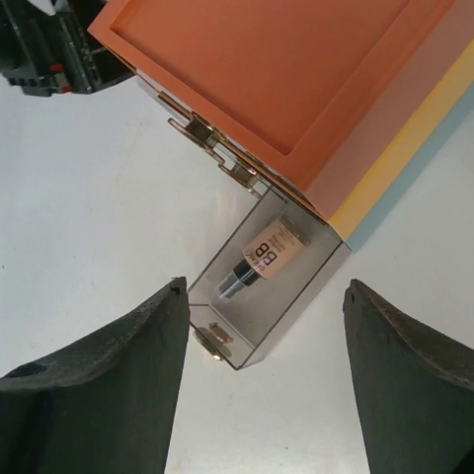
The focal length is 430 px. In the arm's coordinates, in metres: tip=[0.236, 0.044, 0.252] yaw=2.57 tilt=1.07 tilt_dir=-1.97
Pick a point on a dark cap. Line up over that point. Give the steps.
Dark cap: pixel (246, 273)
Going straight down, the gripper lands at: (349, 296)
Offset right in the image ≈ -0.087 m
Offset up in the image ≈ 0.020 m
Image right, in the arm's axes = (cos(yaw), sin(yaw)) = (cos(2.57), sin(2.57)) = (-0.841, 0.541)
Image up, in the arm's axes = (-sin(yaw), cos(yaw)) = (-0.541, -0.841)
Move = offset right * image right + offset up * image up = -0.087 * (-0.841, 0.541) + 0.020 * (-0.541, -0.841) = (0.062, -0.064) m
New position = tip + move = (0.236, 0.044) + (0.062, -0.064) = (0.298, -0.020) m
Length of the move = sqrt(0.062^2 + (-0.064)^2) = 0.089 m
Lined up before the move (within 0.02 m)? 0.089 >= 0.02, so no
